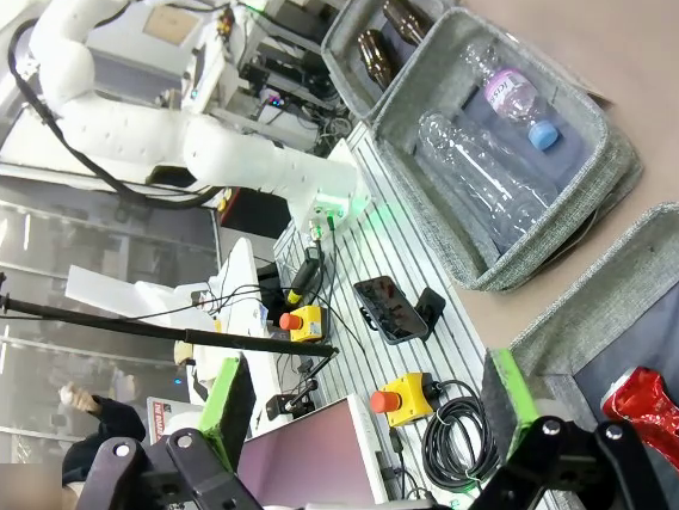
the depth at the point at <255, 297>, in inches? 42.6
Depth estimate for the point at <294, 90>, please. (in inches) 92.5
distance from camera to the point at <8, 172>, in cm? 281.0
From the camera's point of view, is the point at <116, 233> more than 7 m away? no
